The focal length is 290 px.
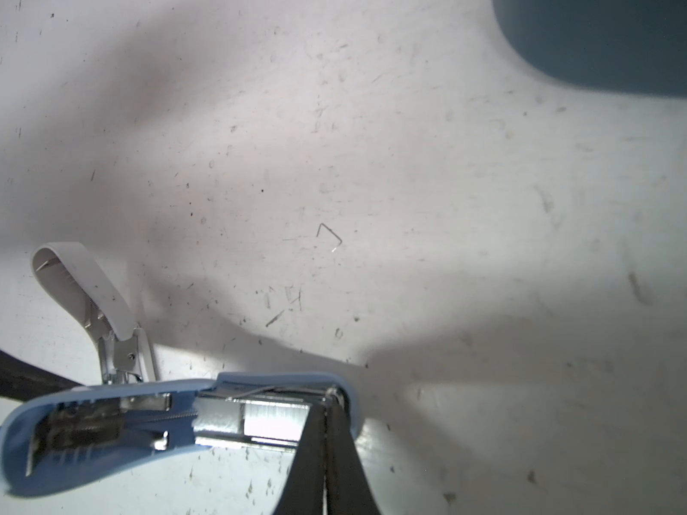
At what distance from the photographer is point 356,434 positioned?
110 millimetres

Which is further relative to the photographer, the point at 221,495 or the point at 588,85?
the point at 221,495

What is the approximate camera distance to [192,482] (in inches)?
5.53

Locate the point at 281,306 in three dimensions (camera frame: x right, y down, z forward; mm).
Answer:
(-27, 20, 126)

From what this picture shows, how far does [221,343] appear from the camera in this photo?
13.8cm

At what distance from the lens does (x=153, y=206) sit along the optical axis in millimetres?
166

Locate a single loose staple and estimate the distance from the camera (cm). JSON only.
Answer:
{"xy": [331, 234], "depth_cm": 11.9}

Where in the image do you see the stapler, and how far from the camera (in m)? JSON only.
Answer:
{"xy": [61, 428], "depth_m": 0.088}

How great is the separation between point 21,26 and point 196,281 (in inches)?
15.08

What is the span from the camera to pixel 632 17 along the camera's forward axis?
84 mm

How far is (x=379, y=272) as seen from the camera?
0.110 meters

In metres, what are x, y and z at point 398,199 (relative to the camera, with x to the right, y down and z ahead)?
(0.020, -0.020, 0.109)

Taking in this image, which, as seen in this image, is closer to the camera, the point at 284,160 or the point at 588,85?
the point at 588,85

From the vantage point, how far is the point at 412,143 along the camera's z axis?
0.109 m

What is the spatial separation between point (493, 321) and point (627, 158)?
56mm

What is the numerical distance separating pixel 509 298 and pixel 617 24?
0.078m

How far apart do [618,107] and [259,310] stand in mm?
139

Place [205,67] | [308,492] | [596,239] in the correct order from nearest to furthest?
[308,492], [596,239], [205,67]

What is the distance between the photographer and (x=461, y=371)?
98mm
